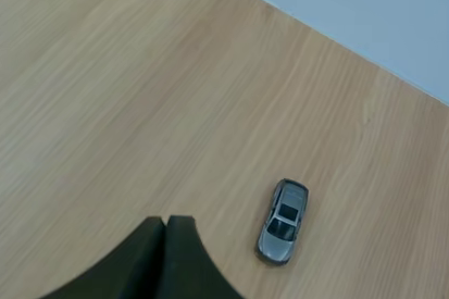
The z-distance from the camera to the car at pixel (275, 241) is 307 mm.
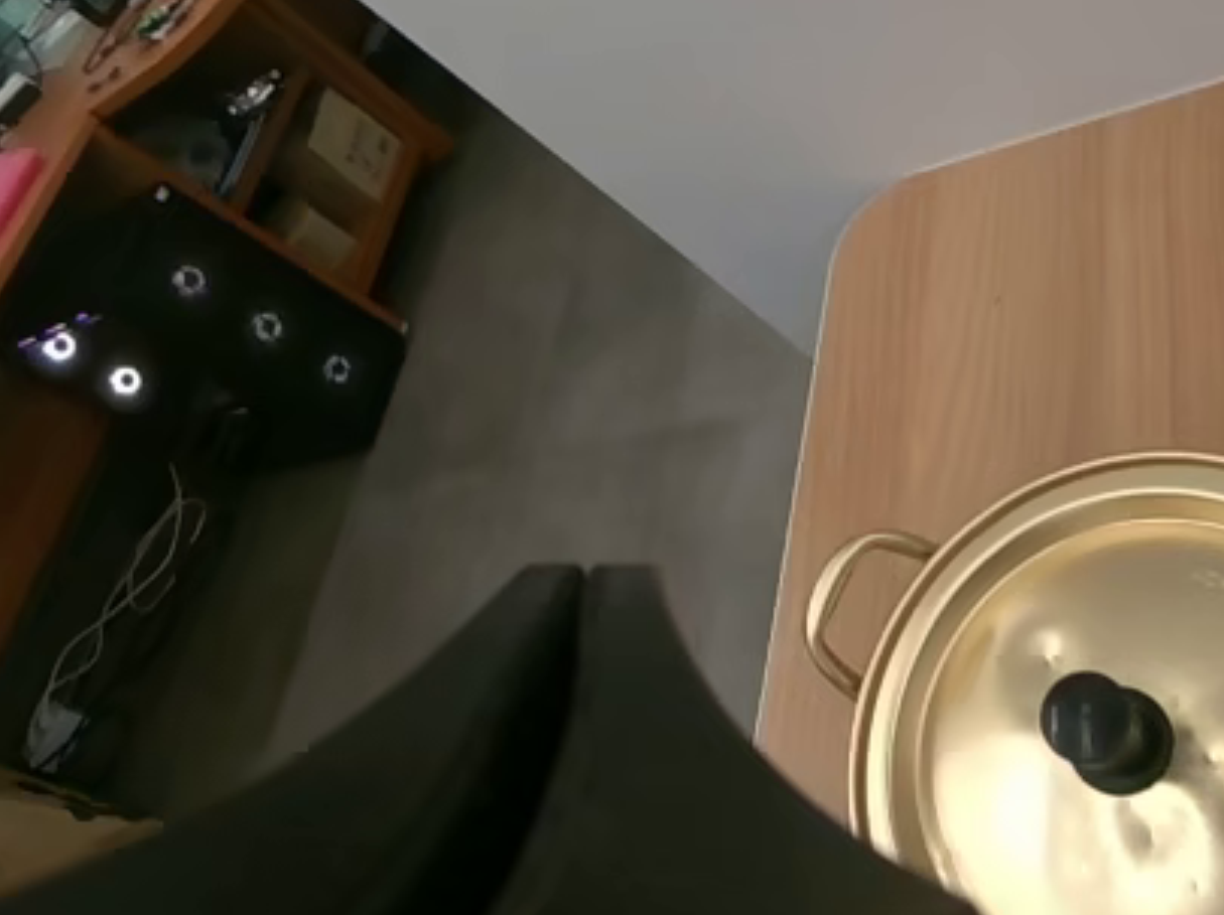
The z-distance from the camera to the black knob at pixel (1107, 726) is 284 mm.
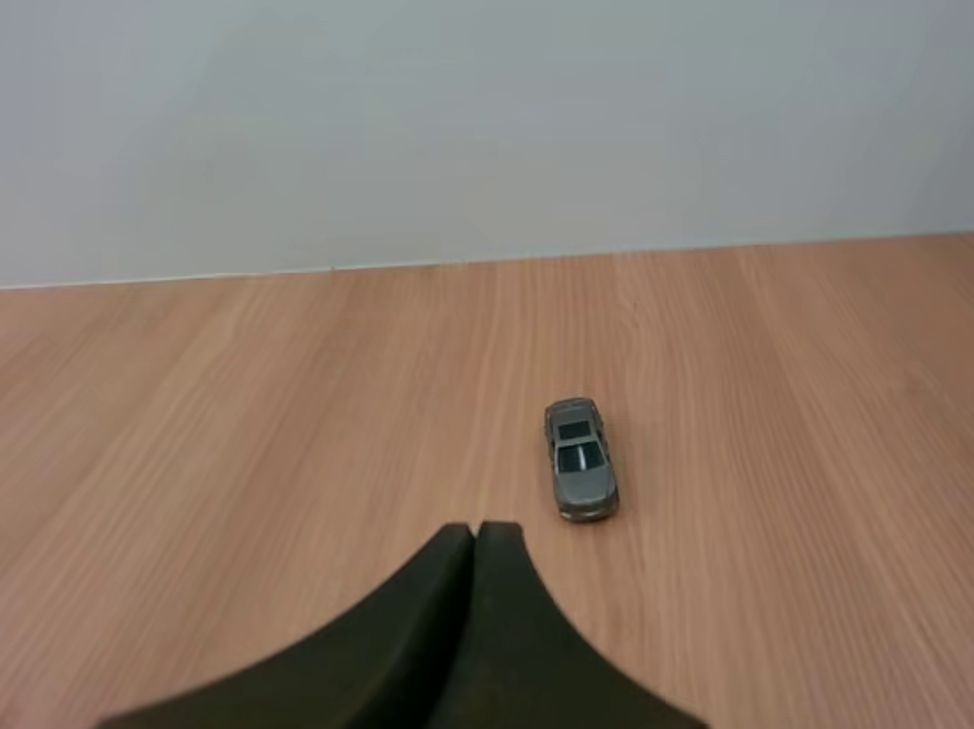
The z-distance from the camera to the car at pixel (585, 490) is 280 mm.
